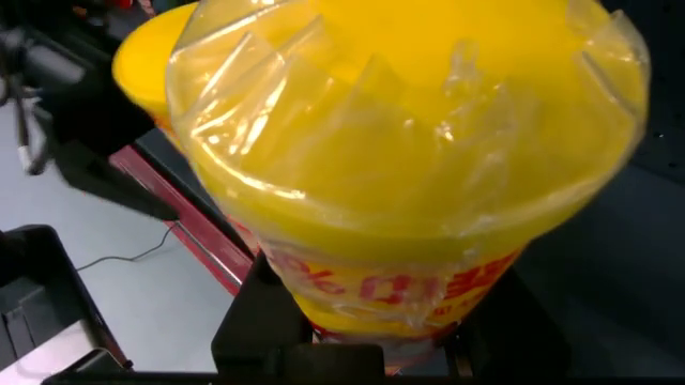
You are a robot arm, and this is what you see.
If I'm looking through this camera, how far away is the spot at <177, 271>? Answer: Around 4.3 feet.
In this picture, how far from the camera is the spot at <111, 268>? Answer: About 4.3 feet.
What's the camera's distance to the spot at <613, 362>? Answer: The depth is 0.8 feet.
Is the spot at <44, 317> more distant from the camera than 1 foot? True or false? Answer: True.
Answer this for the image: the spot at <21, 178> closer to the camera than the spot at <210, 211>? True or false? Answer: False.
